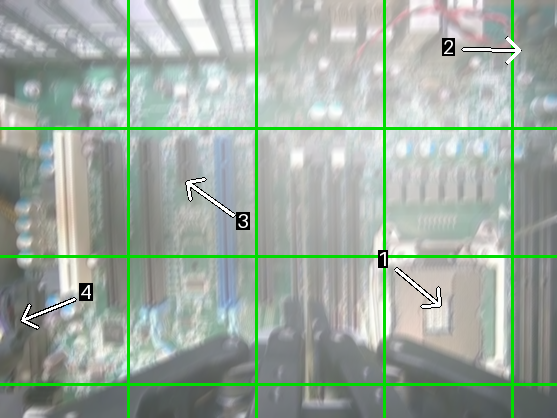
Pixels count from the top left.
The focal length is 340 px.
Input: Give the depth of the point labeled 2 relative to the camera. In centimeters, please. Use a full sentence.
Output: The z-distance from the camera to the point labeled 2 is 18.7 cm.
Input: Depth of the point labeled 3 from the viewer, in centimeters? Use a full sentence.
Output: Judging by eye, the point labeled 3 is 18.3 cm from the camera.
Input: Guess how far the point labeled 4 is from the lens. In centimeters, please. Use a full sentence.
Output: In this image, the depth of the point labeled 4 is roughly 17.3 cm.
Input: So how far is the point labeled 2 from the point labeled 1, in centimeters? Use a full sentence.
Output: Measured point to point, the point labeled 2 and the point labeled 1 are 14.8 cm apart.
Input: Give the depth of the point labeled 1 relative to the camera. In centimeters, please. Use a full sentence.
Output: The point labeled 1 appears at a camera distance of 19.0 cm.
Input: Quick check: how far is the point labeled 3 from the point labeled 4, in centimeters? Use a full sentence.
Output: The vector from the point labeled 3 to the point labeled 4 has a length of 10.9 cm.
